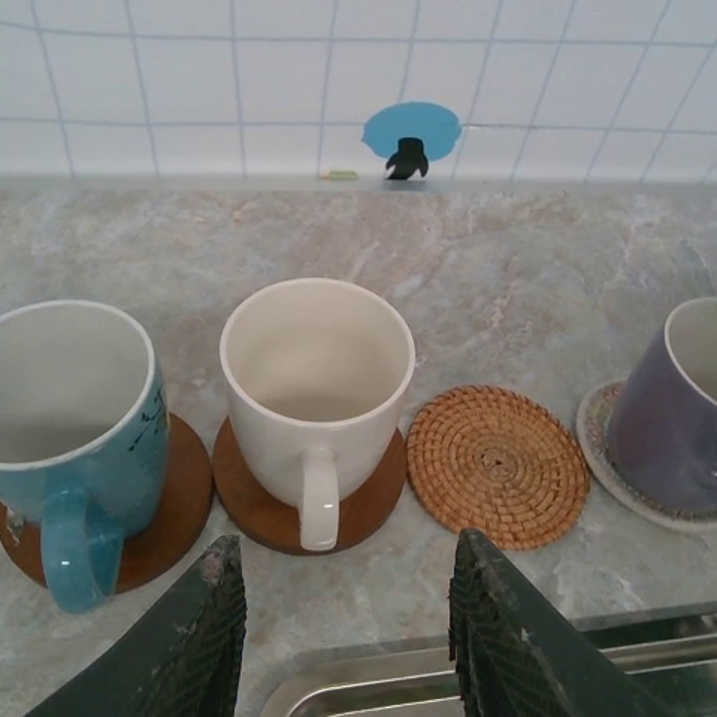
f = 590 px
**Question:** If only the right half of the picture were kept, would the part of the empty wicker coaster at (498, 463) be cropped out?
**Answer:** no

**Question:** After exchanging the two side halves of this picture, would the right half contain the blue cup at (44, 404)?
**Answer:** yes

**Question:** Is it true that the part of the pale coaster at (599, 436) is anywhere but the right half of the image?
**Answer:** no

